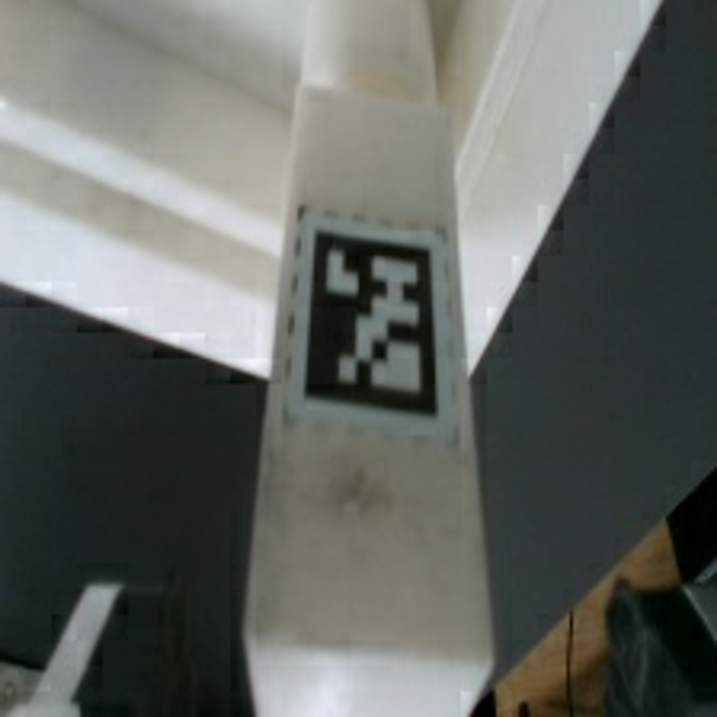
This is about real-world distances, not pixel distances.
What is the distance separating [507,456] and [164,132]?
0.535 feet

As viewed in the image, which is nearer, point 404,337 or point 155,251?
point 404,337

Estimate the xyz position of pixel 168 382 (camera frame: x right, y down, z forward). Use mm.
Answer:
(-78, 7, 202)

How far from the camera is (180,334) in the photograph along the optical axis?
147 millimetres

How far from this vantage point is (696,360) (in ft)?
0.644

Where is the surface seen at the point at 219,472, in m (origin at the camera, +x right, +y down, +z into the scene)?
(-0.066, 0.031, 0.233)

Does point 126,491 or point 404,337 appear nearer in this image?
point 404,337

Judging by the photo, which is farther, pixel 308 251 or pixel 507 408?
pixel 507 408

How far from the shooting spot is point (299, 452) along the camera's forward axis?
0.231 feet

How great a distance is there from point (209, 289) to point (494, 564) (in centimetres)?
19.2

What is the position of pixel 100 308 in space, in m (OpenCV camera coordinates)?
(-0.074, -0.007, 0.142)

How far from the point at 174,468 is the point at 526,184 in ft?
0.574

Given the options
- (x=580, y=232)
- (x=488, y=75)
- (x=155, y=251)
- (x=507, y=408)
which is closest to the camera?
(x=488, y=75)

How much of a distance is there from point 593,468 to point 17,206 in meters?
0.223

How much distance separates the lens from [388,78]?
10.5 cm

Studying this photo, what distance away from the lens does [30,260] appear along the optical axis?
13.4cm

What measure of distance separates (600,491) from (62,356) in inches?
9.23

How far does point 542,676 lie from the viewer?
5.960 ft

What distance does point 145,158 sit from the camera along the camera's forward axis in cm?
11.8

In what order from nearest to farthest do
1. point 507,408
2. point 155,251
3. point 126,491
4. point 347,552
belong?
point 347,552, point 155,251, point 507,408, point 126,491

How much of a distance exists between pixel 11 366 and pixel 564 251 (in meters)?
0.209

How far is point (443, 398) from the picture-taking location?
7.6 centimetres

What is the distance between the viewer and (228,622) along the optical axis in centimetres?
31.1
